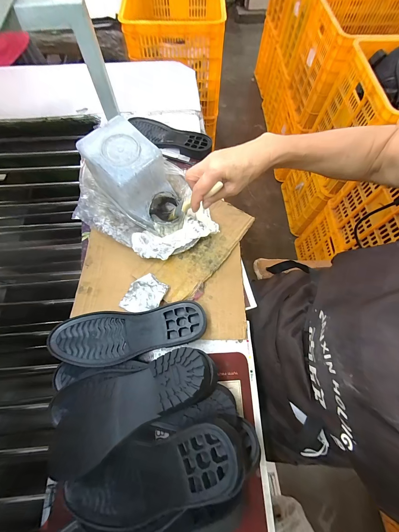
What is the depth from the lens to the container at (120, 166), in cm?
40.5
